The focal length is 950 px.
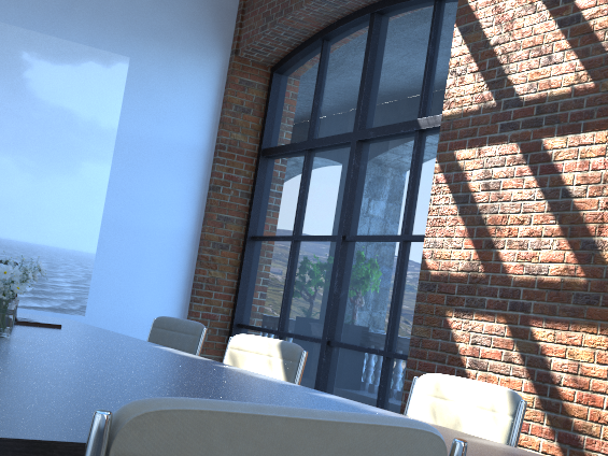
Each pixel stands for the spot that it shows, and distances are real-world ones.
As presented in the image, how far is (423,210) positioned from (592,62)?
2.18 meters

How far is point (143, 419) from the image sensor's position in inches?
45.7

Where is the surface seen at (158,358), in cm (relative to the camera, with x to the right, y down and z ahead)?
(-53, 48, 352)

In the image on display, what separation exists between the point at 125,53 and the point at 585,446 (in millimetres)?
5885

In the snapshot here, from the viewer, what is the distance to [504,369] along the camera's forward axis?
489 cm

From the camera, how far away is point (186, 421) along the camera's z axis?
1175mm

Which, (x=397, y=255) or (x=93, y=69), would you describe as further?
(x=93, y=69)

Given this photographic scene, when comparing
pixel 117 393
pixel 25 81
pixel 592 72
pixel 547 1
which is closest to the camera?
pixel 117 393

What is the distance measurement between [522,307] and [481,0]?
1.95 meters

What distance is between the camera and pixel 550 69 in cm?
499

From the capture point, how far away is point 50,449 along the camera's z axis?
1.41 meters

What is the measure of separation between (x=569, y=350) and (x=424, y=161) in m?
2.55

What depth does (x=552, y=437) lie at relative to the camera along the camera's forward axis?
450cm

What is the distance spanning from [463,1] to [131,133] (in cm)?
390

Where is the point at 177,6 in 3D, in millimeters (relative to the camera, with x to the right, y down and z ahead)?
(-1174, -2053, 8951)

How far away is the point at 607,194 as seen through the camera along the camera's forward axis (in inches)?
176

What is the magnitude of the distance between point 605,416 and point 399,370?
2466 mm

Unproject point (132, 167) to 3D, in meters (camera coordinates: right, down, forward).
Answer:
(-1.54, -0.55, 8.75)

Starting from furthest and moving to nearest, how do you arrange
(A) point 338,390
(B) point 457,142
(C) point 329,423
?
(A) point 338,390 > (B) point 457,142 > (C) point 329,423

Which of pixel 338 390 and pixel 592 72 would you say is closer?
pixel 592 72

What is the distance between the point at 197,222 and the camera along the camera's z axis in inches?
355

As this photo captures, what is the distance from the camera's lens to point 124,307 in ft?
28.5

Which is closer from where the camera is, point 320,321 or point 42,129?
point 320,321
